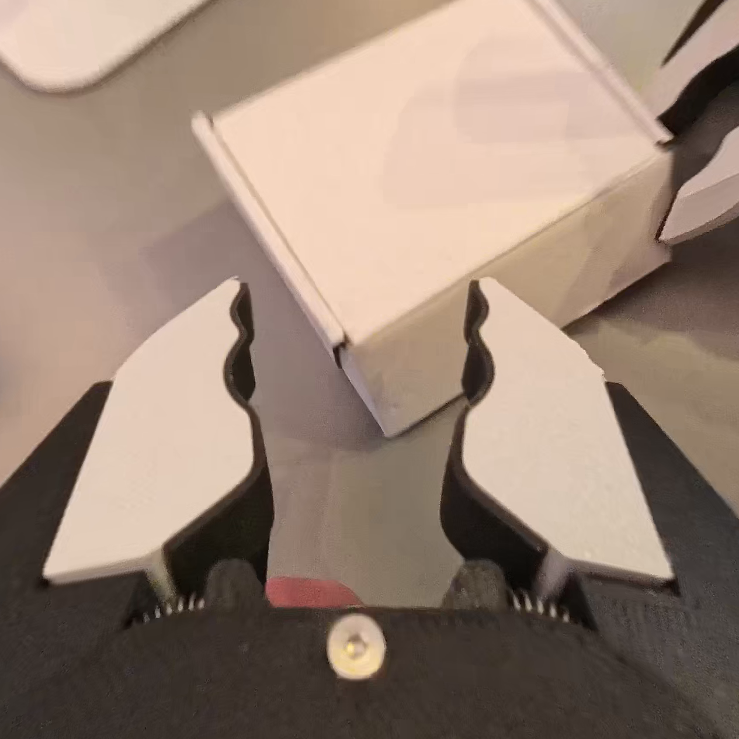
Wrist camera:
Say the depth of pixel (482, 657).
a) 0.026m
b) 0.013m
c) 0.105m
d) 0.052m
d
Okay, pixel (307, 58) versus pixel (523, 538): which one's closer to the camera?
a) pixel (307, 58)
b) pixel (523, 538)
b
What's the length of the vector from pixel (482, 657) to pixel (68, 480)?
a) 0.061m
b) 0.024m
c) 0.015m
d) 0.038m
a
Which one is farther, camera-wise: pixel (693, 185) or pixel (68, 480)?
a) pixel (693, 185)
b) pixel (68, 480)
a
Please tell me the depth of pixel (208, 238) as seen from the camera.
a) 0.449m
b) 0.219m
b
distance from camera to pixel (727, 367)?
a) 0.222m
b) 0.115m
a
How far does pixel (693, 185) sit from pixel (307, 58)?
a) 0.099m
b) 0.197m
b
Let me check the distance from pixel (208, 238) to pixel (523, 538).
a) 0.201m
b) 0.125m
a
